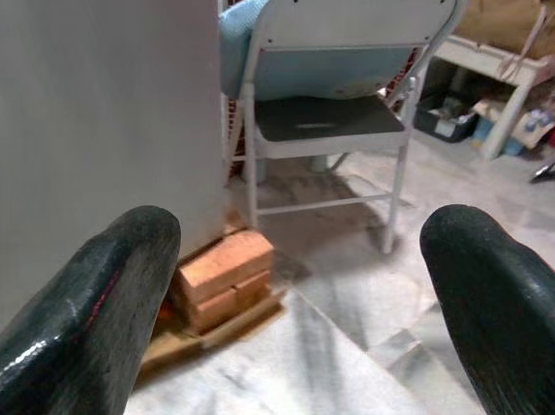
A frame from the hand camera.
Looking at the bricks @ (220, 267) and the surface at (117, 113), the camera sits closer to the surface at (117, 113).
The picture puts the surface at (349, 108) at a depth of 37.2 in.
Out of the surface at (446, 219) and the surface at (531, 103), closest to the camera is the surface at (446, 219).
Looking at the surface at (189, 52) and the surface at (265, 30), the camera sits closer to the surface at (189, 52).
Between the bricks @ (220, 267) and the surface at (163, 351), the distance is 9.1 in.
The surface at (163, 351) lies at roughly 33.0 in from the camera.
